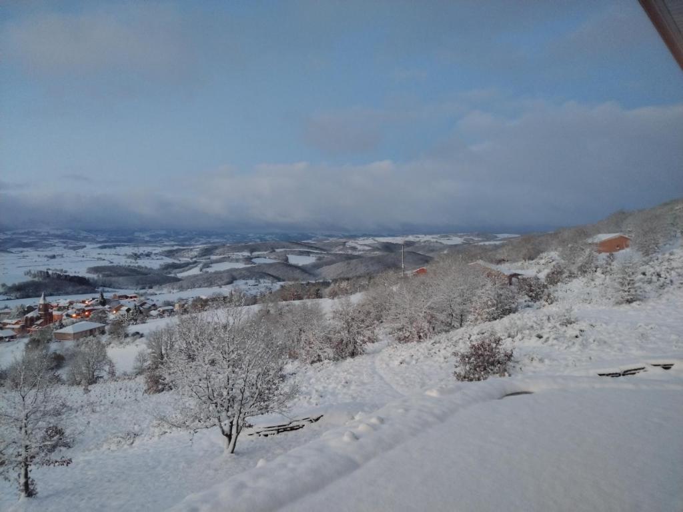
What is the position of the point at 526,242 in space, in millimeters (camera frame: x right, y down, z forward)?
(32477, -2399, 57656)

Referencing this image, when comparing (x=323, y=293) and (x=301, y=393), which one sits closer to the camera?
(x=301, y=393)

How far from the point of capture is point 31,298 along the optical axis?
45.4m

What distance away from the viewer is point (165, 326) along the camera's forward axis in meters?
36.2

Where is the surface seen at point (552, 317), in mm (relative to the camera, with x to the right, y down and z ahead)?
(9978, 2885, 15531)

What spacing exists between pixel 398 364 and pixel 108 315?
5349cm

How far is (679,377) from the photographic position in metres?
7.33

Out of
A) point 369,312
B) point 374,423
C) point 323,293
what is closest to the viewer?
point 374,423

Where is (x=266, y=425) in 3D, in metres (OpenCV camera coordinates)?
(-2.52, 5.71, 11.05)

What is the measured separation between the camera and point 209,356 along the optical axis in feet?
29.3

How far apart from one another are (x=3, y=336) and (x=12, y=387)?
1603 inches

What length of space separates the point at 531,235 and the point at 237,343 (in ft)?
220

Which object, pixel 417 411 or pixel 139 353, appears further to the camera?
pixel 139 353

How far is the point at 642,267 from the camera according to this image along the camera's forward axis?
61.7 ft

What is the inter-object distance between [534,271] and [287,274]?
5528 cm

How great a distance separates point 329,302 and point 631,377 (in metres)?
31.3

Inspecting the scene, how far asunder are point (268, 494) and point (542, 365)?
35.4ft

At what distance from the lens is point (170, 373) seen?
32.7ft

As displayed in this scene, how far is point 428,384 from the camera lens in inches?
526

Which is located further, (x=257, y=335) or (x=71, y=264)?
(x=71, y=264)

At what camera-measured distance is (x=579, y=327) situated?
13594 millimetres

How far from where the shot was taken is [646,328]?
1219 centimetres

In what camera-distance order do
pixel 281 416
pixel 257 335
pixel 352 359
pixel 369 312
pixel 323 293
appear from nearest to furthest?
pixel 257 335
pixel 281 416
pixel 352 359
pixel 369 312
pixel 323 293
